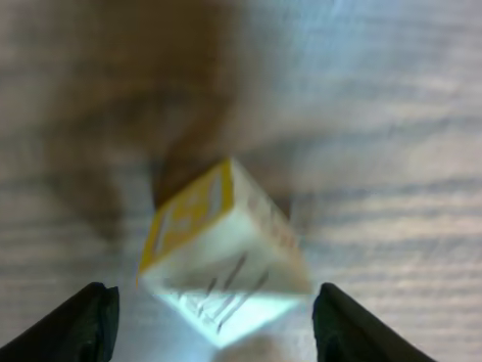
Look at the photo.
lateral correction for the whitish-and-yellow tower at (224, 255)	5 mm right
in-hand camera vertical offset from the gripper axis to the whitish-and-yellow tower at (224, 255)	27 mm up
